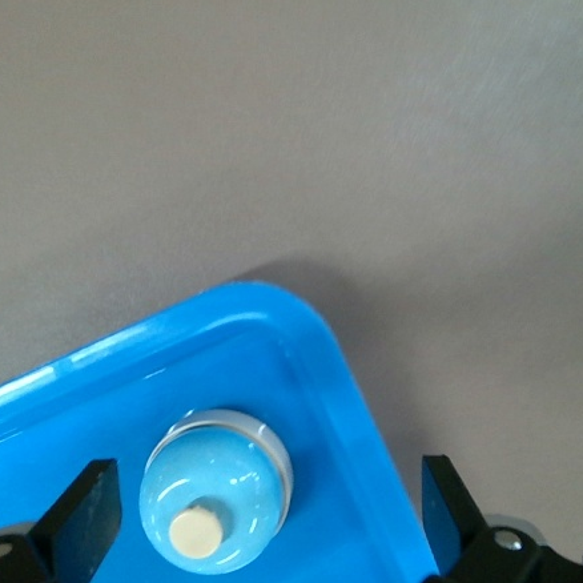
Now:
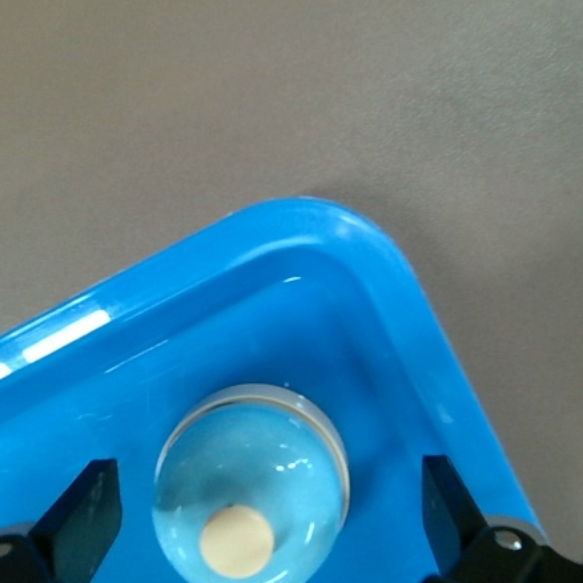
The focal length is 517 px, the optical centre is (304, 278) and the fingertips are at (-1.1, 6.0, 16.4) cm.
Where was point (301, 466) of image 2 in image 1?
[250, 478]
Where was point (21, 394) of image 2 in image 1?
[53, 404]
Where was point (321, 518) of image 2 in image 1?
[263, 516]
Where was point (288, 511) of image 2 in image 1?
[238, 510]
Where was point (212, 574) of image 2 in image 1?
[179, 555]
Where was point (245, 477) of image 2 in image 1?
[206, 486]
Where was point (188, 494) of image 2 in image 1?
[164, 495]
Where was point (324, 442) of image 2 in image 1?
[271, 459]
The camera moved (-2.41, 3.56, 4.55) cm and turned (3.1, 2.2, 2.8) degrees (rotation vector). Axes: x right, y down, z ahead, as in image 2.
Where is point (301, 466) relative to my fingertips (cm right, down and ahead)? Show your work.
In image 1: (250, 478)
Lens distortion: small
Without the rotation = (250, 478) rotated by (-3.1, -2.2, -2.8) degrees = (239, 515)
Shift in x = 239 - 301 = -62 px
Pixels from centre = 239 - 304 = -65 px
Depth = (focal length * move right - pixels from centre * move ahead) / shift = (517 * (-2.41) - (-65) * 4.55) / (-62) = (-1245.97 - (-295.75)) / (-62) = -950.22 / (-62) = 15.3 cm
Right of the camera = (x - centre x) * depth / focal length = (301 - 304) * 15.3 / 517 = -0.1 cm
Down from the camera = (y - centre y) * depth / focal length = (466 - 278) * 15.3 / 517 = 5.6 cm
Offset = (right, down, depth) - fingertips = (-0.1, 5.6, 15.3) - (-1.1, 6.0, 16.4) = (1.0, -0.4, -1.1) cm
Between the fingers? yes
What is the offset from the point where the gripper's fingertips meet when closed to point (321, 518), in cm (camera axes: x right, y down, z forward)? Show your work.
In image 1: (263, 516)
Lens distortion: small
Without the rotation = (263, 516) rotated by (-3.1, -2.2, -2.8) degrees = (254, 554)
Shift in x = 254 - 321 = -67 px
Pixels from centre = 254 - 304 = -50 px
Depth = (focal length * move right - pixels from centre * move ahead) / shift = (517 * (-2.41) - (-50) * 4.55) / (-67) = (-1245.97 - (-227.5)) / (-67) = -1018.47 / (-67) = 15.2 cm
Right of the camera = (x - centre x) * depth / focal length = (321 - 304) * 15.2 / 517 = 0.5 cm
Down from the camera = (y - centre y) * depth / focal length = (518 - 278) * 15.2 / 517 = 7.1 cm
Offset = (right, down, depth) - fingertips = (0.5, 7.1, 15.2) - (-1.1, 6.0, 16.4) = (1.6, 1.1, -1.2) cm
Between the fingers? maybe
